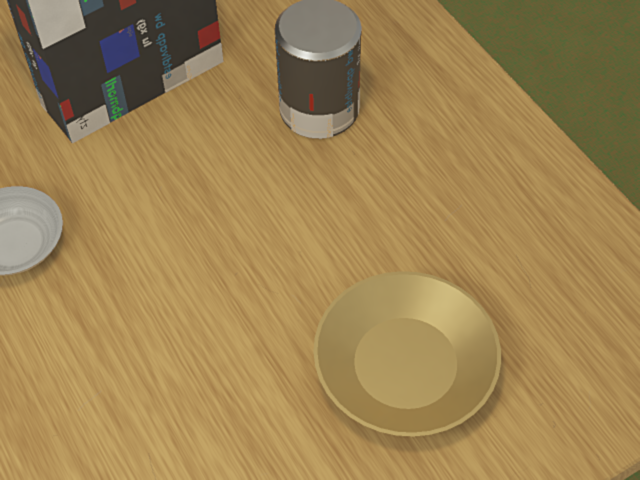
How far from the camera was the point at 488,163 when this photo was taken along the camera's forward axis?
982 mm

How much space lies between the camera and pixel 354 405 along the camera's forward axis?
828 millimetres

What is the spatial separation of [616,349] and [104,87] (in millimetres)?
494

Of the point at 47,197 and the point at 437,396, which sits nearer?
the point at 437,396

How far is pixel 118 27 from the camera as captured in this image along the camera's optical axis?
93.7cm

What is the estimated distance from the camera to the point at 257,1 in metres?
1.103

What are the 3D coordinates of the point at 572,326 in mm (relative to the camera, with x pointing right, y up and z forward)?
(204, -70, 885)

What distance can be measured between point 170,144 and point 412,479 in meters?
0.383

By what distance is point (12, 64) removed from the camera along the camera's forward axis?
1.057m

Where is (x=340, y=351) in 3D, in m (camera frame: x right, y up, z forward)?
(0.016, -0.088, 0.862)

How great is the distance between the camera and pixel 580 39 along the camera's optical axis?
2.349 m

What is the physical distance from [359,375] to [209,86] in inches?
13.32

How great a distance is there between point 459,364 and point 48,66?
41.9cm

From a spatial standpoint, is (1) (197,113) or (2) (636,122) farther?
(2) (636,122)

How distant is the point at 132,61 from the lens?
3.202ft

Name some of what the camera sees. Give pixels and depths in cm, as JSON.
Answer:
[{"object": "plate", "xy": [407, 353], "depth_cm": 86.8}]

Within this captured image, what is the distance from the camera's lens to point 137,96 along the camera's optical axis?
101.2cm

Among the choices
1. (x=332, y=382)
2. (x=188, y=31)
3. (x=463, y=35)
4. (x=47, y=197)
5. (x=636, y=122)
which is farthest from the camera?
(x=636, y=122)
